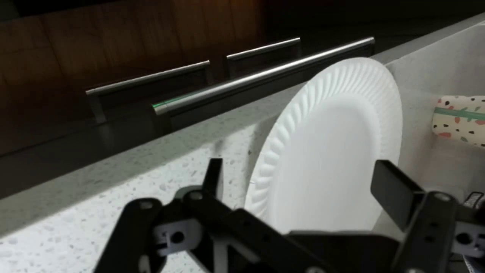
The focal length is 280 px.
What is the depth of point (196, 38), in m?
0.950
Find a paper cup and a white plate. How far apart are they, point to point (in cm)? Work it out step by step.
Paper cup: pixel (459, 116), depth ≈ 37.9 cm
White plate: pixel (335, 132), depth ≈ 24.4 cm
Offset across the image ≈ 21.4 cm
Depth offset = 37.9 - 24.4 = 13.5 cm
Straight-line distance = sqrt(offset across the image^2 + depth offset^2) = sqrt(21.4^2 + 13.5^2) = 25.3 cm
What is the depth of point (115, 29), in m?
0.789
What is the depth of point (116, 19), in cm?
78.6
